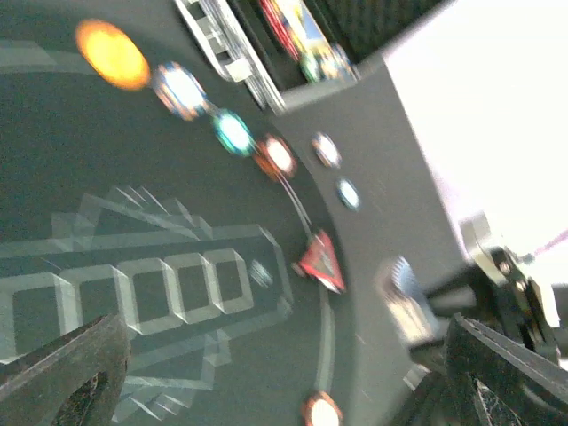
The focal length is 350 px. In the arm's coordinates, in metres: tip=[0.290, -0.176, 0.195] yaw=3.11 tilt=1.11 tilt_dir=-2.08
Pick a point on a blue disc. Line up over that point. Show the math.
Blue disc: pixel (178, 89)
Where the gripper would land: (91, 364)
Offset right in the image ≈ 0.014 m
Offset up in the image ≈ 0.238 m
Image right, in the arm's axes = (cos(yaw), sin(yaw)) = (cos(3.11), sin(3.11)) = (-1.000, 0.032)
Image up, in the arm's axes = (-sin(yaw), cos(yaw)) = (-0.032, -1.000)
Move = offset right · image right + offset up · image up = 0.014 · (-1.000, 0.032) + 0.238 · (-0.032, -1.000) = (-0.022, -0.238) m
New position = tip + move = (0.290, -0.176) + (-0.022, -0.238) = (0.268, -0.414) m
Length of the move = √((-0.022)² + (-0.238)²) = 0.239 m
Lined up before moving (within 0.02 m)? 0.239 ≥ 0.02, so no
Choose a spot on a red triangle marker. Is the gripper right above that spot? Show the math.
Red triangle marker: pixel (320, 264)
Where the gripper would land: (91, 364)
Offset right in the image ≈ 0.203 m
Offset up in the image ≈ 0.112 m
Image right, in the arm's axes = (cos(yaw), sin(yaw)) = (cos(3.11), sin(3.11)) = (-1.000, 0.032)
Image up, in the arm's axes = (-sin(yaw), cos(yaw)) = (-0.032, -1.000)
Move = offset right · image right + offset up · image up = 0.203 · (-1.000, 0.032) + 0.112 · (-0.032, -1.000) = (-0.207, -0.106) m
New position = tip + move = (0.290, -0.176) + (-0.207, -0.106) = (0.083, -0.282) m
Length of the move = √((-0.207)² + (-0.106)²) = 0.233 m
Lined up (within 0.02 m)? 0.233 ≥ 0.02, so no
